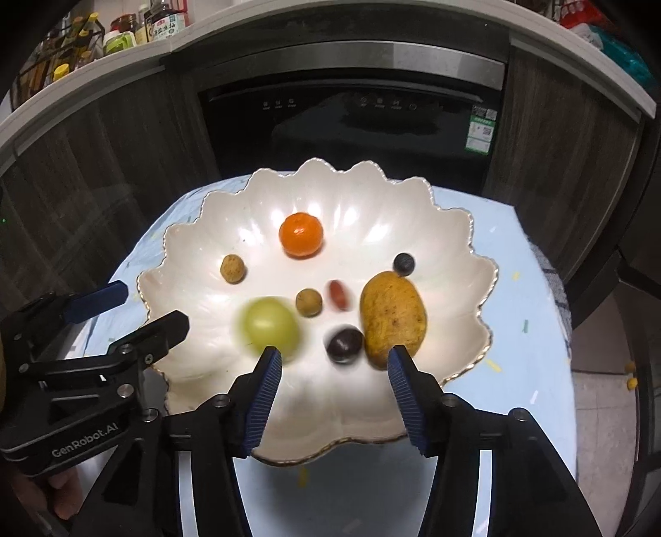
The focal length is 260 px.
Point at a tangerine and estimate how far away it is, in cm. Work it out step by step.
Location: (301, 231)
Opposite edges: (300, 212), (300, 257)
Size in the image = 257 − 212 = 45 px
True size ≈ 4.4 cm
Depth = focal length × true size ÷ size in the image = 260 × 4.4 ÷ 45 = 25.4 cm
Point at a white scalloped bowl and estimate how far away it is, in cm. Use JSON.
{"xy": [372, 219], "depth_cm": 26.0}
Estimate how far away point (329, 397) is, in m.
0.164
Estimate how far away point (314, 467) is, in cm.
14.2
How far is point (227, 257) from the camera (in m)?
0.228
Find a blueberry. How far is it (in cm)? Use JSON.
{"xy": [405, 263], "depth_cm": 22.6}
